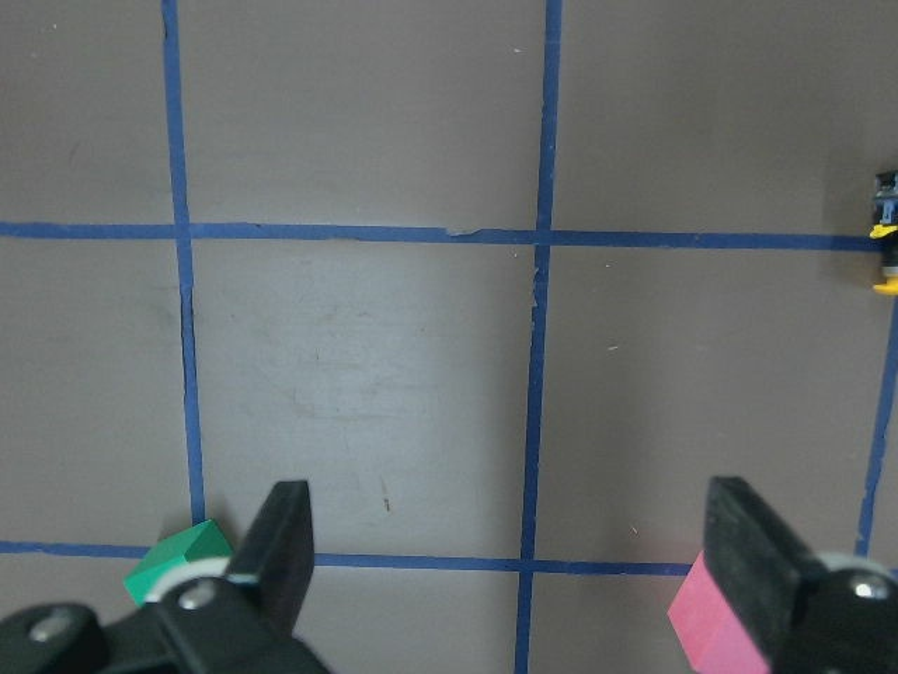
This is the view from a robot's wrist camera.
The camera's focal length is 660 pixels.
The block @ (x=201, y=541) is located 369 millimeters from the end effector's fingertips.
